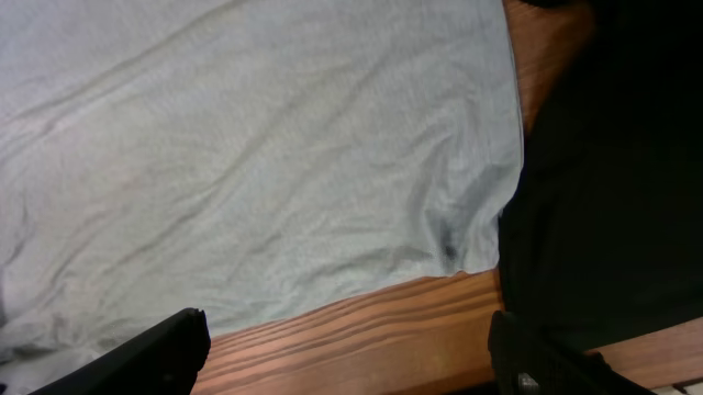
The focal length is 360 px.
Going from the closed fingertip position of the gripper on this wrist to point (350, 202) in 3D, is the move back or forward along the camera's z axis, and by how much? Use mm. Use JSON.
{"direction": "forward", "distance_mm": 207}

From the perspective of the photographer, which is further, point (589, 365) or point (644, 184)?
point (644, 184)

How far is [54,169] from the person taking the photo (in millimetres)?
326

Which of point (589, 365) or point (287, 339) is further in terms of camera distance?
point (287, 339)

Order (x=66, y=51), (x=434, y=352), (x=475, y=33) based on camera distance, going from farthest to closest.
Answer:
1. (x=434, y=352)
2. (x=66, y=51)
3. (x=475, y=33)

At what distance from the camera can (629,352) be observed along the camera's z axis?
32.2 centimetres

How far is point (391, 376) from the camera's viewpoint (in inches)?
14.36

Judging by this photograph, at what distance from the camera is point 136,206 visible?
329 mm

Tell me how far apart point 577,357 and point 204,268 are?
33.3 cm

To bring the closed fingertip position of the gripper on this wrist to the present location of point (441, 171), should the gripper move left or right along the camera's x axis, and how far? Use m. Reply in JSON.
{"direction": "right", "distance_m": 0.074}

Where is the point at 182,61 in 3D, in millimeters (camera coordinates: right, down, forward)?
(-130, -106, 278)

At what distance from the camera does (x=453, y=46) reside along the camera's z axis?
0.252 meters

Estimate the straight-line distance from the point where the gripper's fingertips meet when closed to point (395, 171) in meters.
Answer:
0.205

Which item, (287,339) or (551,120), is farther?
(287,339)

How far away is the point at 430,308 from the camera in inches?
13.07

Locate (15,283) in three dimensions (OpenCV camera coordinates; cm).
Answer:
(-35.8, 9.4, 38.0)

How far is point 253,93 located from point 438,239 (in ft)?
0.630

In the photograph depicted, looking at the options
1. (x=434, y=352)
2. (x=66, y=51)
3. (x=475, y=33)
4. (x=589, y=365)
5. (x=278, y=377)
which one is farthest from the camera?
(x=278, y=377)

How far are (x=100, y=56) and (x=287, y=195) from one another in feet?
0.613

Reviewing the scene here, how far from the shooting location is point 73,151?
317mm

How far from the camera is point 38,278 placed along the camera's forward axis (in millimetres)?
373

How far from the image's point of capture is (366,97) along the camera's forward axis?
27.1 centimetres

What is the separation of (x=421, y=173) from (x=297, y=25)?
0.146 m

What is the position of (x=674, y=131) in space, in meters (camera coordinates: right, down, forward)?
(0.227, -0.045, 0.245)

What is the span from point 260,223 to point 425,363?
21.4 cm

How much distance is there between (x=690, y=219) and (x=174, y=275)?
0.445 m

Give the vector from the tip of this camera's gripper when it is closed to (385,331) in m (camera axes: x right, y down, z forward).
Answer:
(0.036, 0.097, 0.252)
